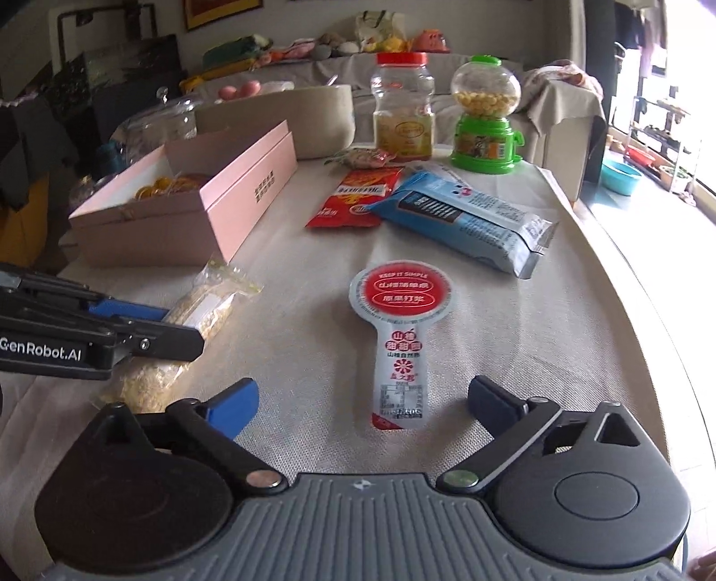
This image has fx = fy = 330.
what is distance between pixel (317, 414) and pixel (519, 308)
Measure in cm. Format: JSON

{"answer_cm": 13.5}

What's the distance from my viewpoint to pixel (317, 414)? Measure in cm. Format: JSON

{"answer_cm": 14.9}

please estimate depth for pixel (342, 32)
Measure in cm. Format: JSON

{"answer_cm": 166.2}

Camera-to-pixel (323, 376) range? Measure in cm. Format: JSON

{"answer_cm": 16.5}

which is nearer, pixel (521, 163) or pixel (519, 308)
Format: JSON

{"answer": "pixel (519, 308)"}

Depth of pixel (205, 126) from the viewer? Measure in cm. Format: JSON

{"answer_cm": 40.3}

